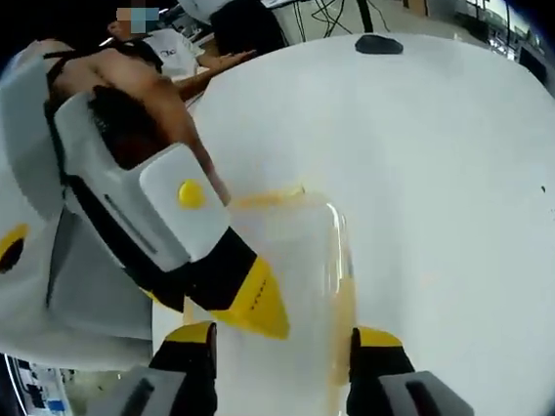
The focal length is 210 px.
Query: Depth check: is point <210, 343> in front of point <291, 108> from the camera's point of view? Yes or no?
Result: yes
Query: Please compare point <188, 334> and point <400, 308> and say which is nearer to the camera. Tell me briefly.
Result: Point <188, 334>, it seems.
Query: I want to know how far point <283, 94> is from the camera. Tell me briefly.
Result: 31.7 centimetres, roughly.
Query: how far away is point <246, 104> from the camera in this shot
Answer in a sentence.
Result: I'd say 34.3 centimetres.
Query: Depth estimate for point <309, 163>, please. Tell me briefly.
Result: Around 23.4 centimetres.
